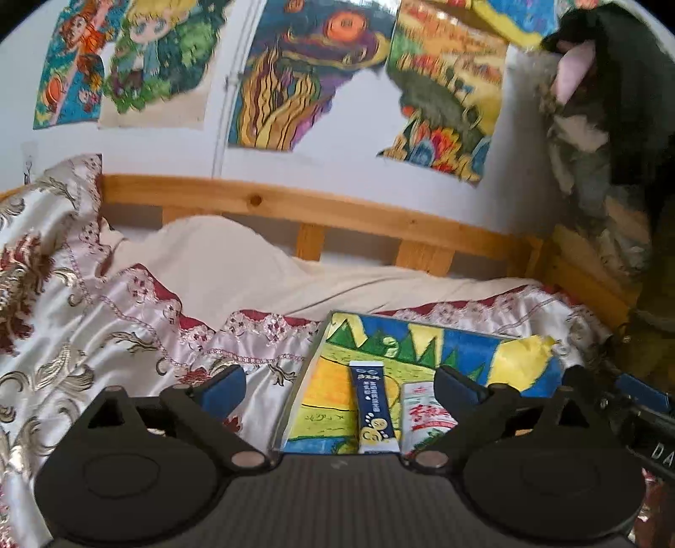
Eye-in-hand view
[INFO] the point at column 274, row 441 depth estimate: 11.1in.
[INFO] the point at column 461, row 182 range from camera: 23.9in.
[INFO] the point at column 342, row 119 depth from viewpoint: 20.9in.
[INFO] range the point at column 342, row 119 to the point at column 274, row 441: 21.3in.
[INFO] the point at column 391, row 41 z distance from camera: 18.0in.
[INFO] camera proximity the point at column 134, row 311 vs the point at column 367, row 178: The point at column 134, row 311.
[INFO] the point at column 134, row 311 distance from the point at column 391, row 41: 25.4in.
